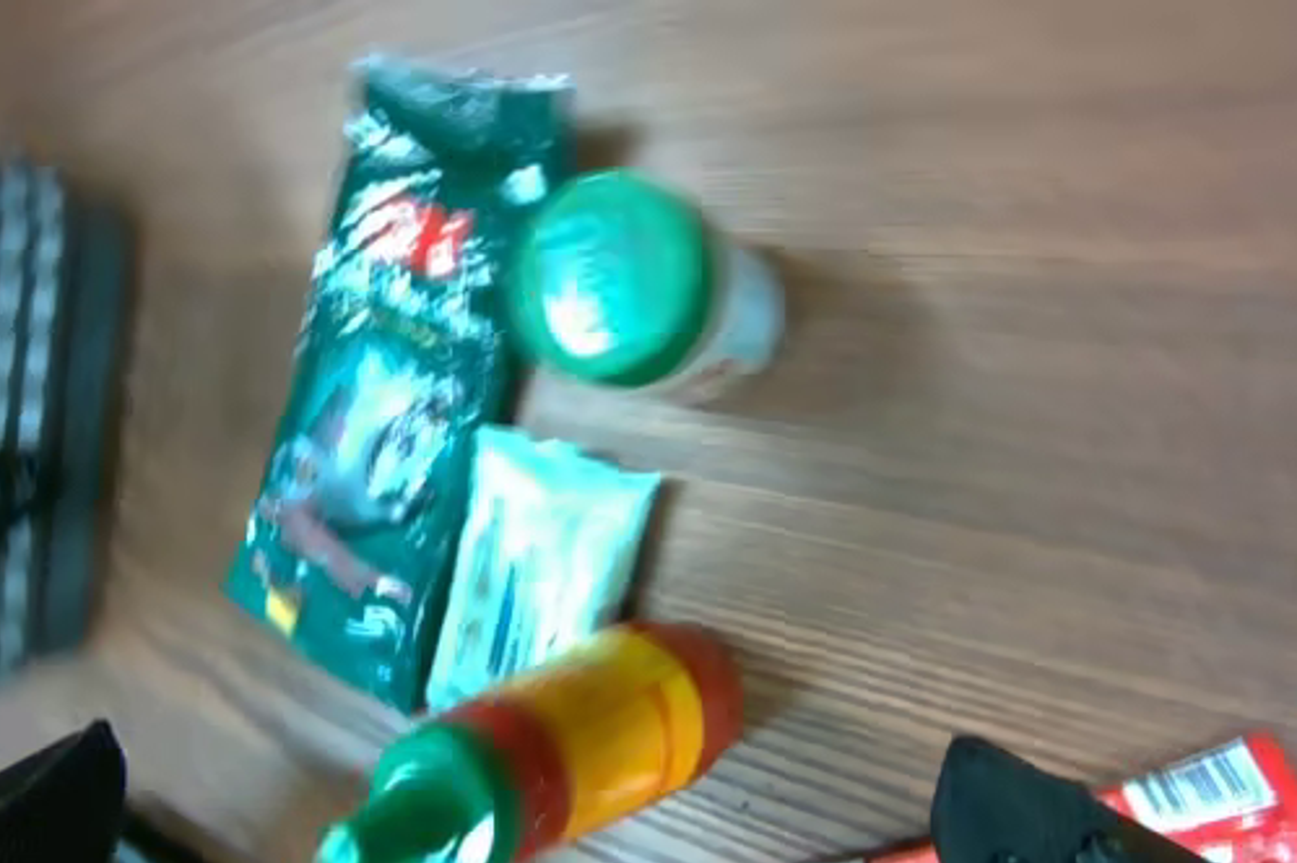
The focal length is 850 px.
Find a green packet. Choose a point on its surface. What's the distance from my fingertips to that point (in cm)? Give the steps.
Where the fingertips would meet: at (525, 774), depth ~ 9.5 cm
Green packet: at (458, 139), depth ~ 37.8 cm
Forward = object depth - fingertip depth = 37.8 - 9.5 = 28.3 cm
Right of the fingertips ~ -3.1 cm
Down from the fingertips ~ -18.1 cm
Total distance = sqrt(forward**2 + right**2 + down**2) = sqrt(28.3**2 + (-3.1)**2 + (-18.1)**2) = 33.7 cm
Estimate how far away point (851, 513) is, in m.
0.298
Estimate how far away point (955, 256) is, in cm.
28.1
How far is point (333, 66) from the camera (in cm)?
45.2
